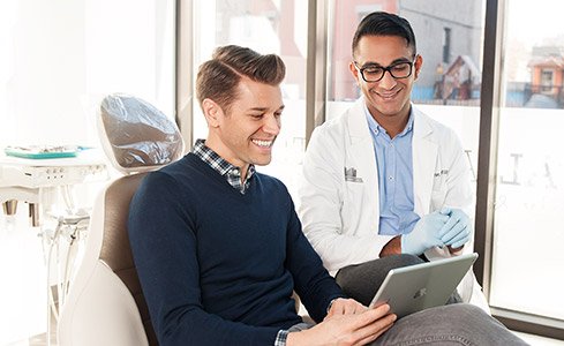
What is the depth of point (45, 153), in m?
2.678
